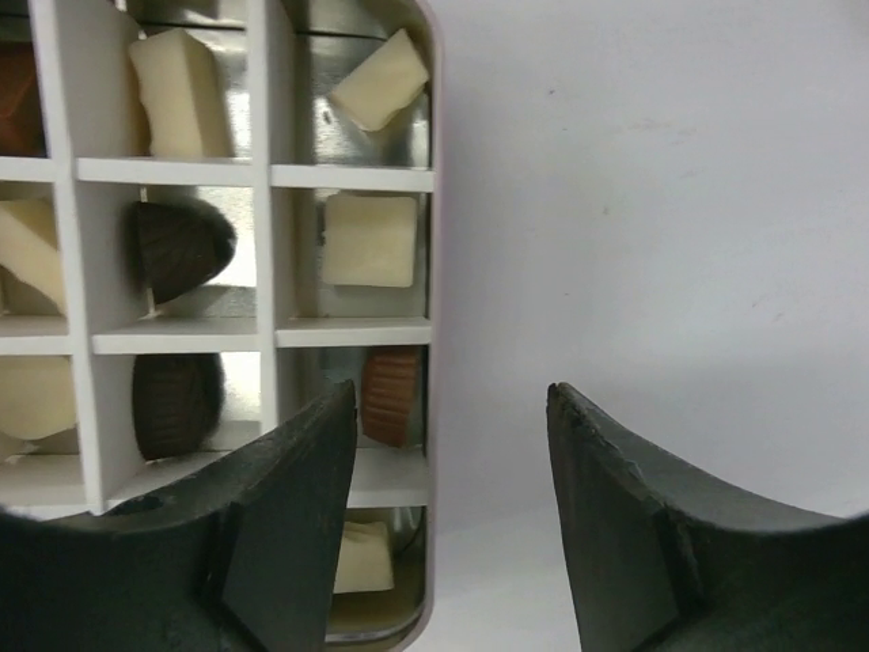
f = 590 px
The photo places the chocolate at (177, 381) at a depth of 0.175 m.
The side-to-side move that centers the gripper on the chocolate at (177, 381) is 0.082 m left.
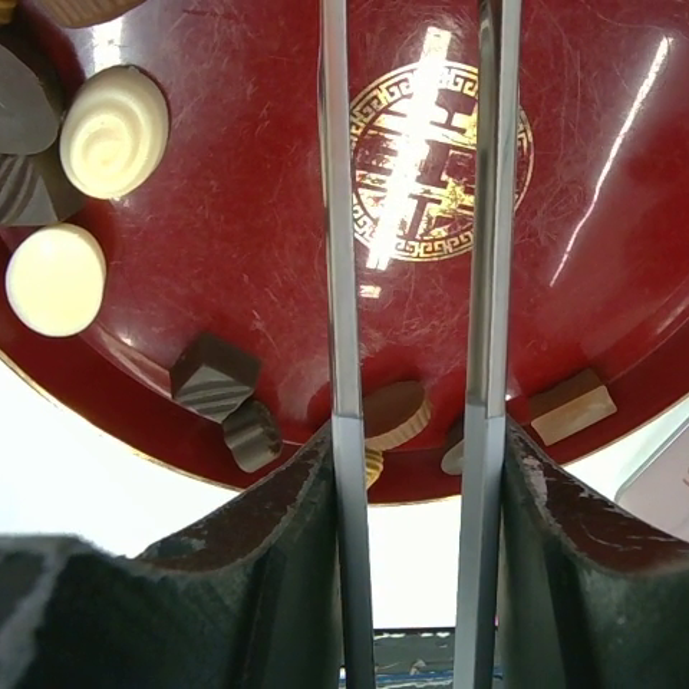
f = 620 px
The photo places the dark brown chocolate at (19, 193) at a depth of 0.173 m.
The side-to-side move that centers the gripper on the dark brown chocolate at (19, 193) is 0.113 m left.
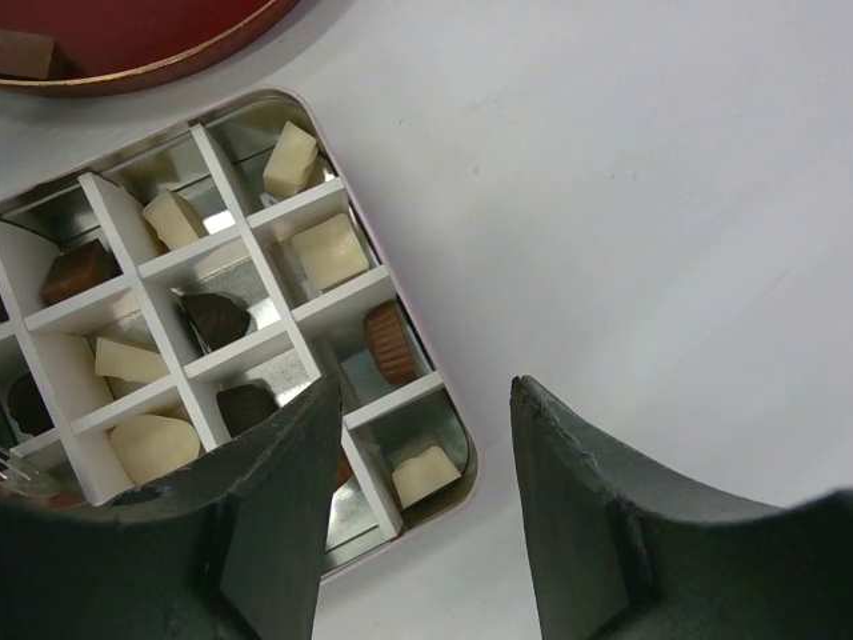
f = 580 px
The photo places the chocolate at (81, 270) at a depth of 0.231 m.
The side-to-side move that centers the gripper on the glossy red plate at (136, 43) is 0.143 m left.
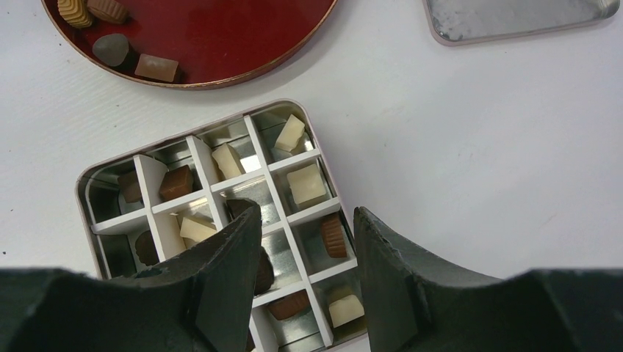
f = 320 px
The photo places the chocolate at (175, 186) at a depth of 0.246 m.
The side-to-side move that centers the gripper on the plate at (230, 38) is 0.076 m left.
